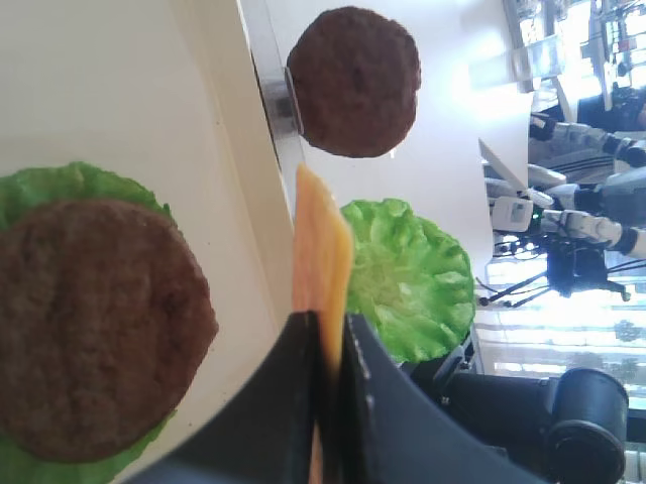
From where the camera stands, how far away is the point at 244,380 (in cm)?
28.0

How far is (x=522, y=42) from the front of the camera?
1047 millimetres

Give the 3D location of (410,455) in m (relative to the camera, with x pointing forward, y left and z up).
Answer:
(0.064, -0.011, -0.030)

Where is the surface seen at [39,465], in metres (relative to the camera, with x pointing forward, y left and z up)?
(0.164, 0.094, -0.081)

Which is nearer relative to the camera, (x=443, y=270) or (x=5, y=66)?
(x=5, y=66)

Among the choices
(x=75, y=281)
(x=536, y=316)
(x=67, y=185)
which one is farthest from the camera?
(x=536, y=316)

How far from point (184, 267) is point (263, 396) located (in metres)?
0.12

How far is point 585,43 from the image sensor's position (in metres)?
2.09

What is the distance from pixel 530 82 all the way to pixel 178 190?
103.6 cm

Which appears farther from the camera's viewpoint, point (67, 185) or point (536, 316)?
point (536, 316)

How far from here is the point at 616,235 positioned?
1.03m

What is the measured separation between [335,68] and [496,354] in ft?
12.06

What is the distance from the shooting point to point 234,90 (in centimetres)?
27.4

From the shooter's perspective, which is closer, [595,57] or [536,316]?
[595,57]

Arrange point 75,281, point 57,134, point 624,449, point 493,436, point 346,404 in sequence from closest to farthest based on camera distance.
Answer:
point 346,404, point 75,281, point 57,134, point 624,449, point 493,436

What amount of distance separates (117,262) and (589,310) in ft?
11.90

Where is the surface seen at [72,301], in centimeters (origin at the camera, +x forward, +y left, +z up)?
(16.2, 8.2, -2.7)

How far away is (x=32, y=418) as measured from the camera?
0.496 feet

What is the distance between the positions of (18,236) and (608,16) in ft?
8.34

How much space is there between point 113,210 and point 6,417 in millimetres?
70

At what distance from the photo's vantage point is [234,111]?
277 mm

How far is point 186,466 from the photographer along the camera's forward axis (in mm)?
60

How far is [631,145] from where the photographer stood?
1343mm
